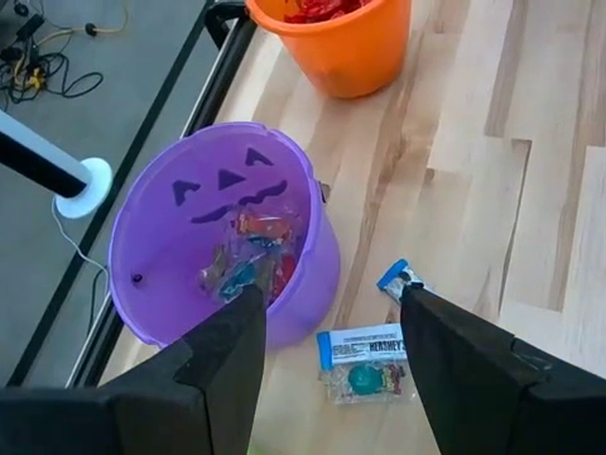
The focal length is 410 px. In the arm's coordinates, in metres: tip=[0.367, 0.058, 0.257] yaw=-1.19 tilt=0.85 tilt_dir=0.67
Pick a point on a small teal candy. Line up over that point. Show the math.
Small teal candy: at (364, 379)
Spot straight below the gripper: (410, 388)
Offset right in the image ≈ -0.036 m
Offset up in the image ≈ 0.008 m
Image right, in the arm's axes = (cos(yaw), sin(yaw)) = (cos(-1.19), sin(-1.19)) = (0.372, -0.928)
Image up, in the arm's axes = (-sin(yaw), cos(yaw)) = (0.928, 0.372)
Move = offset right × image right + offset up × image up = -0.036 × (0.372, -0.928) + 0.008 × (0.928, 0.372) = (-0.006, 0.036) m
Goal = tip + move = (0.367, 0.058) + (-0.006, 0.036) = (0.361, 0.094) m
Distance to move = √((-0.006)² + 0.036²) = 0.036 m
Already lined up (within 0.02 m)? 0.036 ≥ 0.02, so no
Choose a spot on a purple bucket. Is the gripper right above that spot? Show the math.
Purple bucket: at (221, 228)
Spot straight below the gripper: (410, 388)
Offset right in the image ≈ -0.168 m
Offset up in the image ≈ 0.158 m
Image right, in the arm's axes = (cos(yaw), sin(yaw)) = (cos(-1.19), sin(-1.19)) = (0.372, -0.928)
Image up, in the arm's axes = (-sin(yaw), cos(yaw)) = (0.928, 0.372)
Move = offset right × image right + offset up × image up = -0.168 × (0.372, -0.928) + 0.158 × (0.928, 0.372) = (0.084, 0.215) m
Goal = tip + move = (0.367, 0.058) + (0.084, 0.215) = (0.451, 0.273) m
Distance to move = √(0.084² + 0.215²) = 0.231 m
Lined up (within 0.02 m)? 0.231 ≥ 0.02, so no
